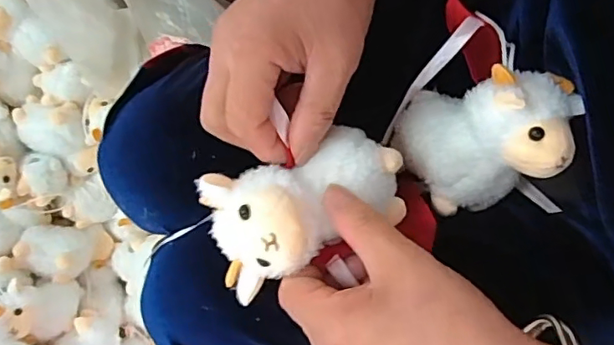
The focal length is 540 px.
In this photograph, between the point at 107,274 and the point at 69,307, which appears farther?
the point at 107,274

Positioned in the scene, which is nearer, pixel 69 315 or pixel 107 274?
pixel 69 315

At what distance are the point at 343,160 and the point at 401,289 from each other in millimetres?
79

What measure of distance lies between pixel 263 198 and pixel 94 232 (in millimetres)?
510

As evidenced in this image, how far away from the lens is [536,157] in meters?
0.294

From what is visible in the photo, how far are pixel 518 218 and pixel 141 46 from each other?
1.506ft

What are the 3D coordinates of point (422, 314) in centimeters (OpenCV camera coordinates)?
(5.2, 6.4, 24.5)

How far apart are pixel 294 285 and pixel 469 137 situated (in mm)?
132

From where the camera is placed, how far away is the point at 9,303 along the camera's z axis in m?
0.613

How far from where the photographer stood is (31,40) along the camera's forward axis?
0.630 m

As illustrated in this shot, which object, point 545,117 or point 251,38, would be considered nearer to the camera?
point 251,38

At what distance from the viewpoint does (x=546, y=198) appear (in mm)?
339

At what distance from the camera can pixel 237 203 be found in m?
0.279

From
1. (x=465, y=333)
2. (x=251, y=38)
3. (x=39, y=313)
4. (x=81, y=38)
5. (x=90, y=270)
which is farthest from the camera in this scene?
(x=90, y=270)

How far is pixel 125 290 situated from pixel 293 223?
51.2 centimetres

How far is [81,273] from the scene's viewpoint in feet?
2.338

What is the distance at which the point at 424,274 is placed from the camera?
0.258m

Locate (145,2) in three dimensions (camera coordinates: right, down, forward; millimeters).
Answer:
(-181, -190, 605)

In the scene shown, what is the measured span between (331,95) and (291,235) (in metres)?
0.076

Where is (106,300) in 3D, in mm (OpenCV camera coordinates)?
(-261, 166, 706)

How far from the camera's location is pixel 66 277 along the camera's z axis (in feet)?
2.228

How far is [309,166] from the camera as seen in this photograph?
298 mm

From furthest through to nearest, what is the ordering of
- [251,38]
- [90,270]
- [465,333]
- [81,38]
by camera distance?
[90,270]
[81,38]
[251,38]
[465,333]
